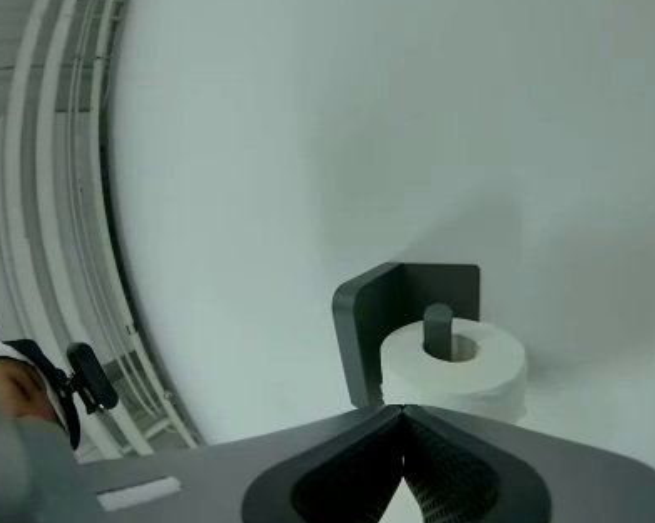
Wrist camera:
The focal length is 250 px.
The spot at 507,248 sits 6.5 inches from the camera.
The estimated depth of the spot at 605,350 from the camera is 5.0 inches.
With the spot at 512,259 set to zero depth, the spot at 381,101 sits at 1.0 inches.
